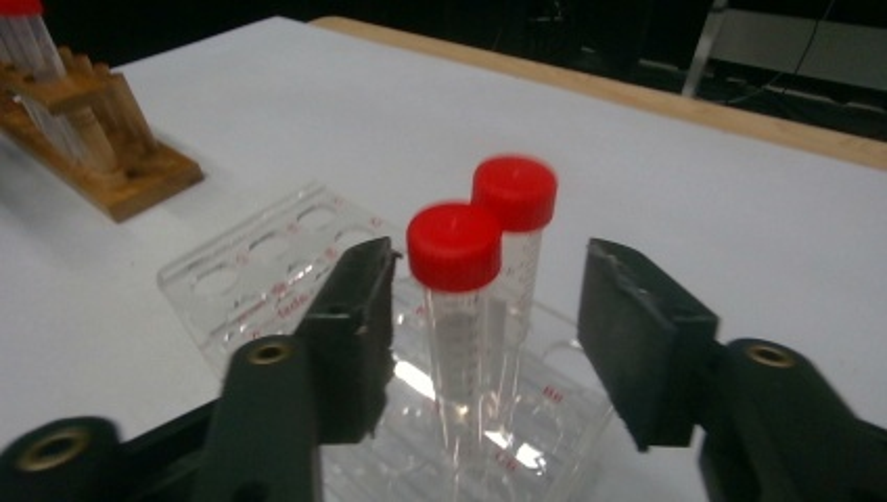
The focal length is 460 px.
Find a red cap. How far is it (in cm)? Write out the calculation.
Position in the image: (455, 231)
Edges: (408, 247), (498, 247)
Apparent span = 498 - 408 = 90 px
Actual span ≈ 1.9 cm
Distance = focal length * actual span / apparent span = 460 * 1.9 / 90 = 9.7 cm
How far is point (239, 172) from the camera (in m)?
0.352
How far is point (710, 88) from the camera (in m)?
1.816
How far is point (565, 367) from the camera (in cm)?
21.6
